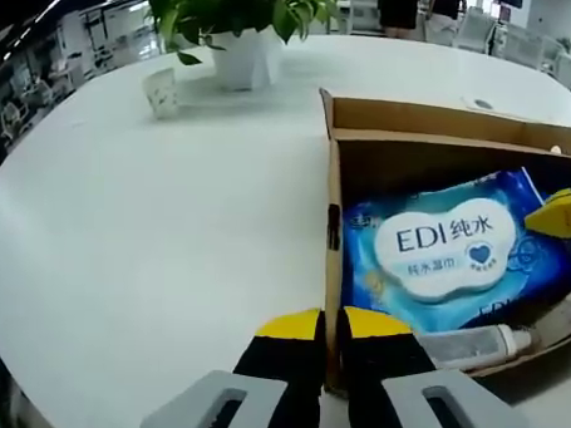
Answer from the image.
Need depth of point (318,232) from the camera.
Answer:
Around 24.0 cm.
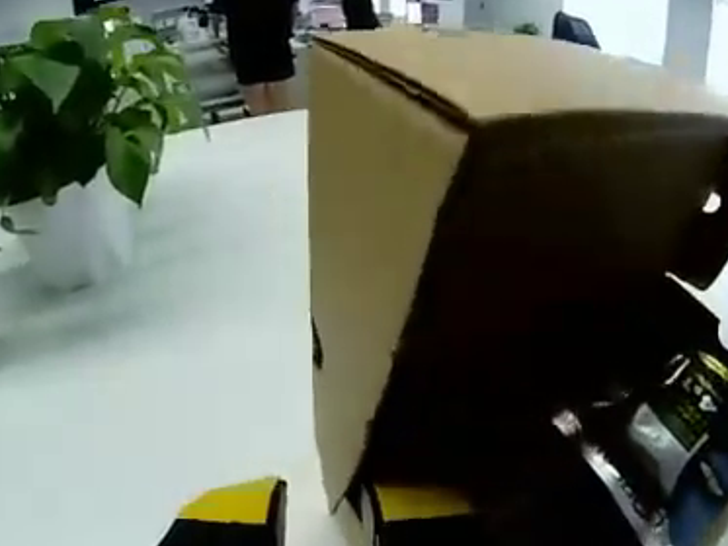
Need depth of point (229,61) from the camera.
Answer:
Around 260.3 cm.
